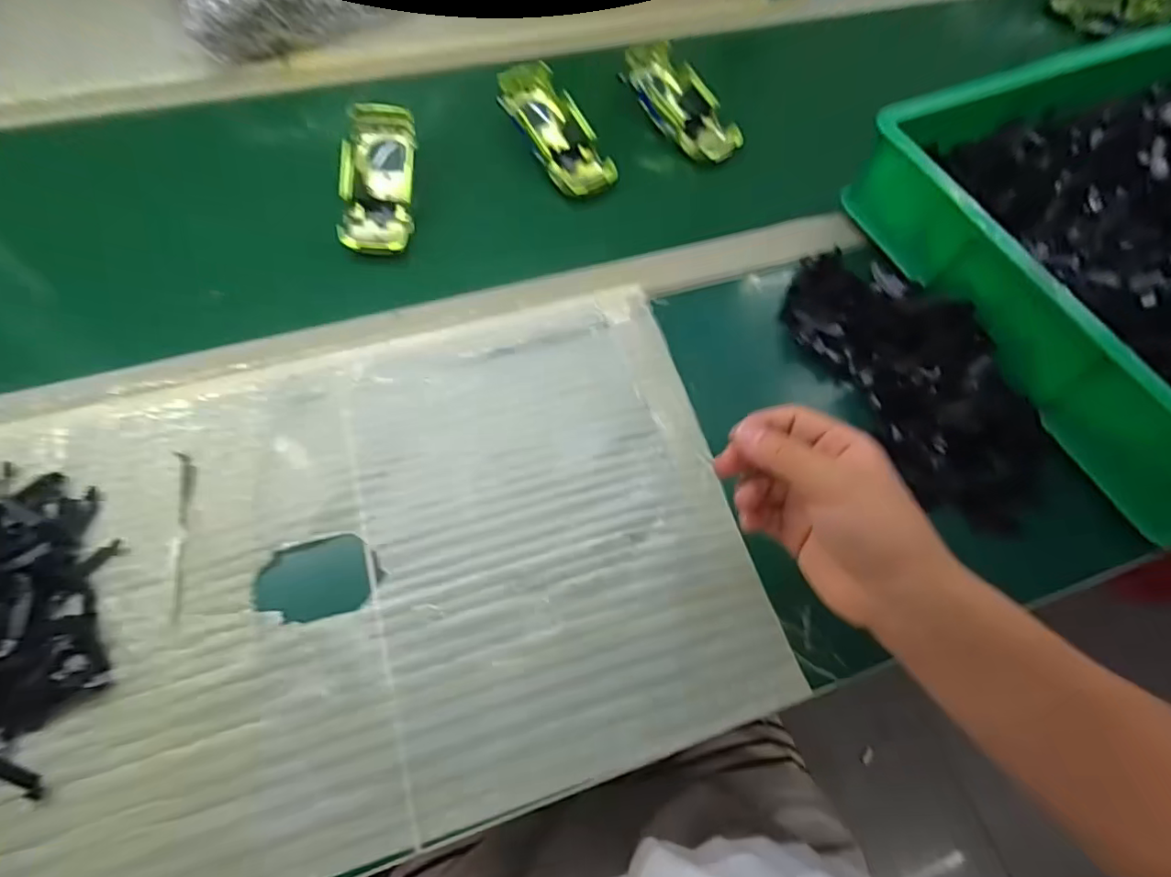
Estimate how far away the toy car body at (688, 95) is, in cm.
52.5
